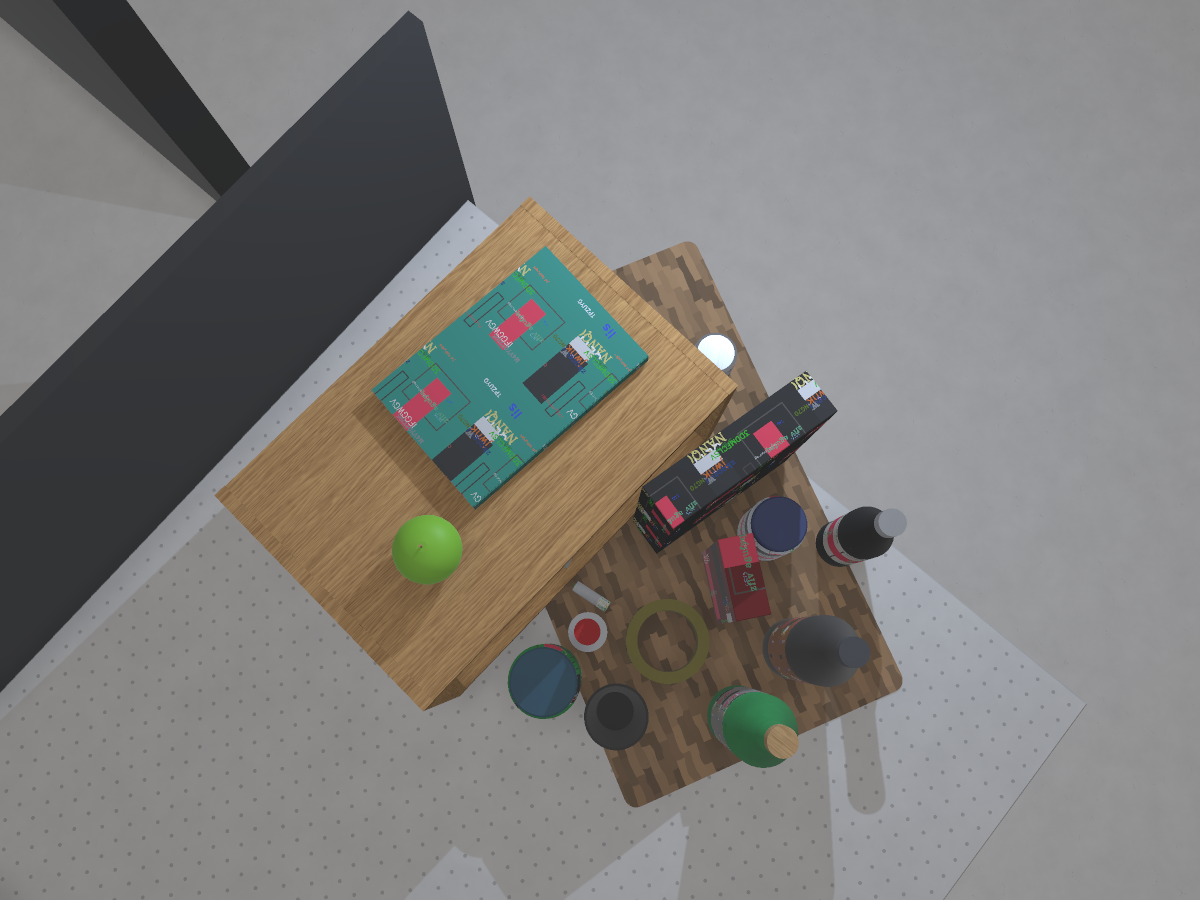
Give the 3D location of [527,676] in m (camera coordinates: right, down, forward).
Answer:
(-0.083, 0.258, 1.078)

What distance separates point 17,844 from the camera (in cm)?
115.8

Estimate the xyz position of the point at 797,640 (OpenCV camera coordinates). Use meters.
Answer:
(0.212, 0.204, 1.014)

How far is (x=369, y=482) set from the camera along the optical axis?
98.8cm

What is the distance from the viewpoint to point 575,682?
107.7 cm

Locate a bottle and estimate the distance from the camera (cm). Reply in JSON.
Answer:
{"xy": [753, 725], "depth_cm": 96.1}

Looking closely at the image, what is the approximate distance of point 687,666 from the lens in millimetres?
1175

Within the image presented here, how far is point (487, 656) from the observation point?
1186 mm

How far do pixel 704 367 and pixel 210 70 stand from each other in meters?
1.679

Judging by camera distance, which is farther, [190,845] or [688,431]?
[190,845]

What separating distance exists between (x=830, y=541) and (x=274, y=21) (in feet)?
5.903

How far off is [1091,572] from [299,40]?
2060 millimetres

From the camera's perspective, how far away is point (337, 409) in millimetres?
1004

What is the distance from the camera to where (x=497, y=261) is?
3.399 ft

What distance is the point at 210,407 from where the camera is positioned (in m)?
1.137

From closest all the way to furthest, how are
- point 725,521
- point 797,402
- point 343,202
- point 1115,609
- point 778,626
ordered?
1. point 797,402
2. point 343,202
3. point 778,626
4. point 725,521
5. point 1115,609

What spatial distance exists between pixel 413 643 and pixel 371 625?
0.047 meters
